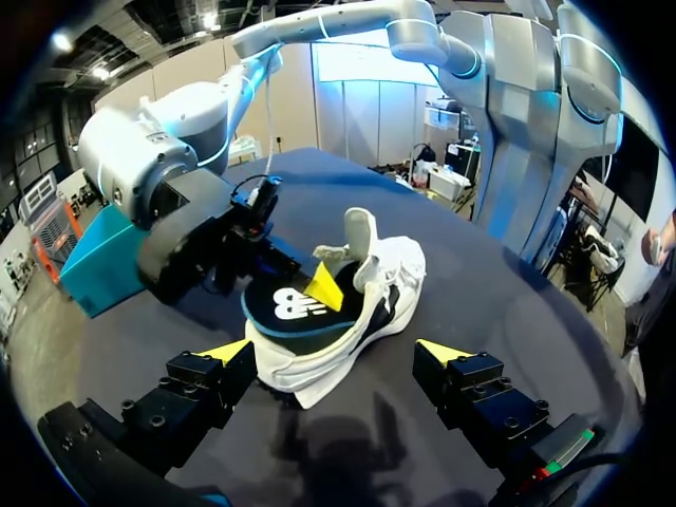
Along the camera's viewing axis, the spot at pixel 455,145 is 2.06m out.
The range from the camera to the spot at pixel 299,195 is 0.59m.
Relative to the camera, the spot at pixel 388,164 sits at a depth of 2.73m.
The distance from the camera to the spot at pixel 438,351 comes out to 0.09m.
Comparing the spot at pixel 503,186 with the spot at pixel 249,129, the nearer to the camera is the spot at pixel 503,186.
